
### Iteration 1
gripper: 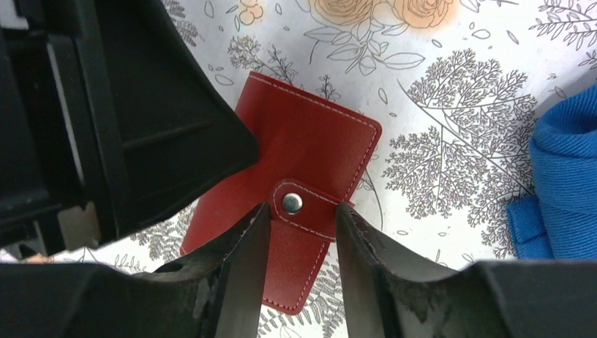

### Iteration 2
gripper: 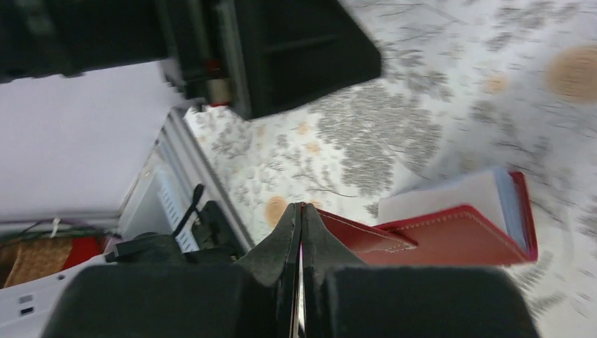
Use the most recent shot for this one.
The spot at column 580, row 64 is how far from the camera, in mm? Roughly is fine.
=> 214
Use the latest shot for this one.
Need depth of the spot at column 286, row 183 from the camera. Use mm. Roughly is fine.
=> 379
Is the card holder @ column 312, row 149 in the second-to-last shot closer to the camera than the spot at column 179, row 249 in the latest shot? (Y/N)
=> Y
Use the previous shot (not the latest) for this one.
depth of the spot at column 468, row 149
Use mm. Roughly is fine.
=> 164
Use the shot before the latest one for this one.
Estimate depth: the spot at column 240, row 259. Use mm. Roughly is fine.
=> 85
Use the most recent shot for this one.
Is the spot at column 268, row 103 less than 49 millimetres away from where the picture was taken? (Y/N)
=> N
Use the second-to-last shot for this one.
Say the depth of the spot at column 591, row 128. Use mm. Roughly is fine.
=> 140
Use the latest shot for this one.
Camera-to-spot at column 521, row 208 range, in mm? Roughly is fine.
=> 220
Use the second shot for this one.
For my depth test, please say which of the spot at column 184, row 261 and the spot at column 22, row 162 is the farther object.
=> spot at column 22, row 162
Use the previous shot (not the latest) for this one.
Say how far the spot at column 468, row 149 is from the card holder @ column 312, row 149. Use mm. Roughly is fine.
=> 84
